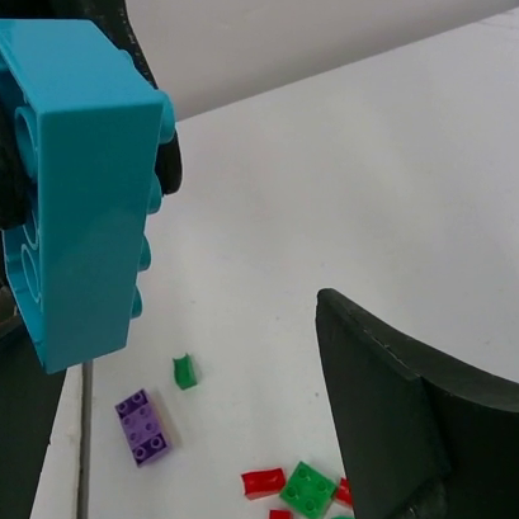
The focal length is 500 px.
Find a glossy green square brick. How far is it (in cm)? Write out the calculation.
Location: (308, 490)
Edges: (289, 480), (328, 506)
Apparent size = √((328 − 289)² + (506 − 480)²) = 47 px
Actual size ≈ 3.3 cm
Depth = focal length × actual size ÷ apparent size = 500 × 3.3 ÷ 47 = 35.1 cm
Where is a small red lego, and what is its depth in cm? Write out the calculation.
Location: (262, 484)
Edges: (243, 487), (284, 478)
Apparent size = √((284 − 243)² + (487 − 478)²) = 42 px
Actual size ≈ 3.3 cm
Depth = focal length × actual size ÷ apparent size = 500 × 3.3 ÷ 42 = 39.3 cm
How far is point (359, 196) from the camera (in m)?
0.555
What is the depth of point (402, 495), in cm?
8.3
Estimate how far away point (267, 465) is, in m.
0.407
